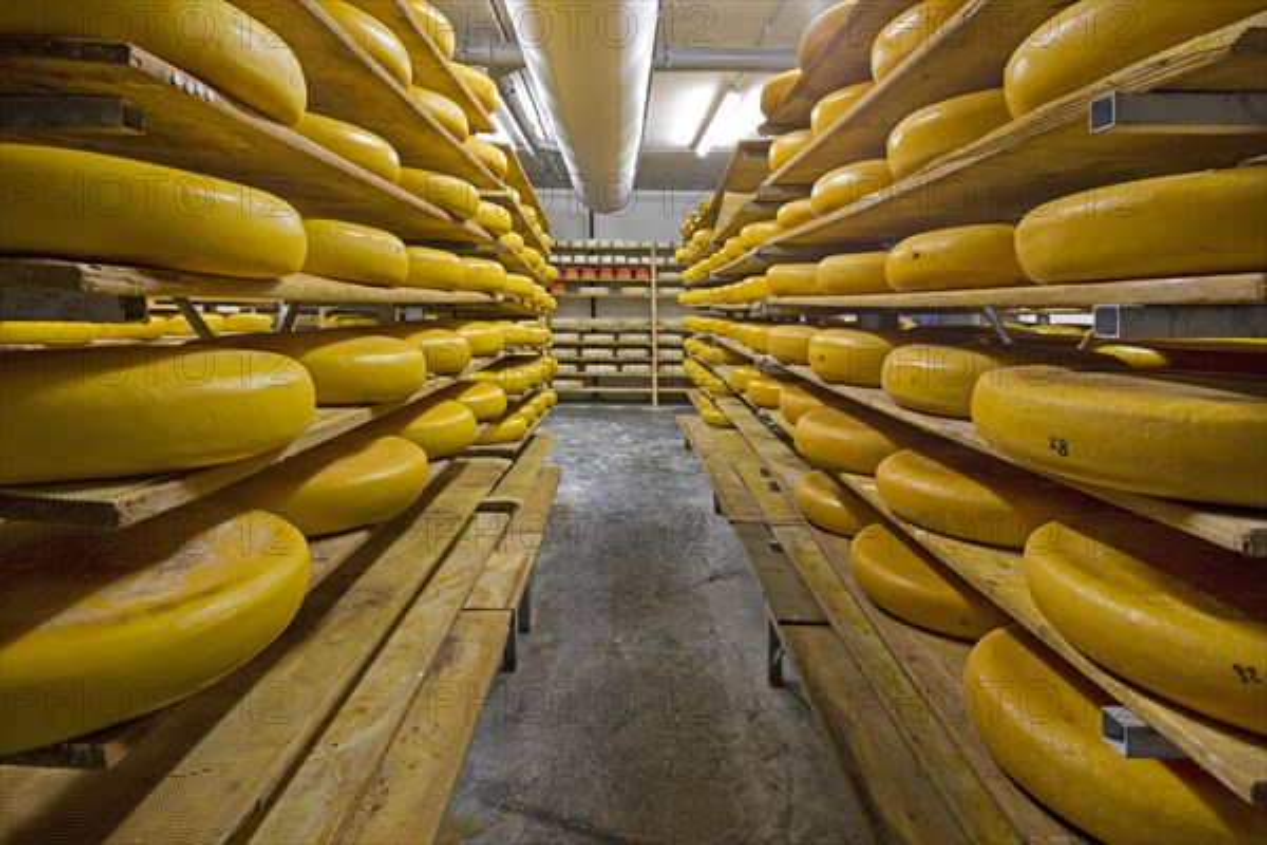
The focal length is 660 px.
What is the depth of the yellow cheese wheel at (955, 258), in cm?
155.3
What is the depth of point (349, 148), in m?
1.71
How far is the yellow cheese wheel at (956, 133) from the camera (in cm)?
162.0
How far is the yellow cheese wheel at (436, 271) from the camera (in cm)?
231.6
